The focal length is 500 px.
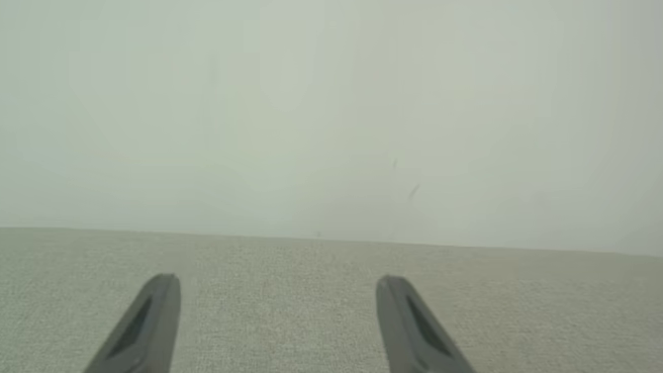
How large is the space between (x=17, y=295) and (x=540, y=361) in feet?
1.20

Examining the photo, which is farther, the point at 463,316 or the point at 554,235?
the point at 554,235

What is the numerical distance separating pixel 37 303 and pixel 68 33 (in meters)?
0.36

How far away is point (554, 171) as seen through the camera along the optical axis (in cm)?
71.3

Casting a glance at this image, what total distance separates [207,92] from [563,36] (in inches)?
16.98

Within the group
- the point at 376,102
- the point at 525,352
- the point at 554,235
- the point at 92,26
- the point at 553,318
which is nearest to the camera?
the point at 525,352

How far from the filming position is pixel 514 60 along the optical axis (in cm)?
66.0

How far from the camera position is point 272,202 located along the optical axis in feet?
2.15

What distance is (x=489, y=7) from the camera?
637mm

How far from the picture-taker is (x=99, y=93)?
57.7cm

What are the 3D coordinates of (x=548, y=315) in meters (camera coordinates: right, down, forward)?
(0.163, 0.098, 0.381)

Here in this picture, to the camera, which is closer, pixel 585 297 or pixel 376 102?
pixel 585 297

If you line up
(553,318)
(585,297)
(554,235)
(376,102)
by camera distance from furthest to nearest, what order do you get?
(554,235)
(376,102)
(585,297)
(553,318)

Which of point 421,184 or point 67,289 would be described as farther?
point 421,184

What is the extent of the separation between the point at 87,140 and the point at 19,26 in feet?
0.46

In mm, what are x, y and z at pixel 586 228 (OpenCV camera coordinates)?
(361, 64, 749)

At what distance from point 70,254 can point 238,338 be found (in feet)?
0.63

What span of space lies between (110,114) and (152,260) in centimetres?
27.1

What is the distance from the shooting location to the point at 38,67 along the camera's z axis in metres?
0.56

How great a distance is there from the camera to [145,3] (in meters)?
0.56

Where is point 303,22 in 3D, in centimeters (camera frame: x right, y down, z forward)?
(-3.4, -18.5, 60.2)

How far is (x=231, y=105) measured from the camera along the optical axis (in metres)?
0.61

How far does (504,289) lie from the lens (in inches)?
16.47
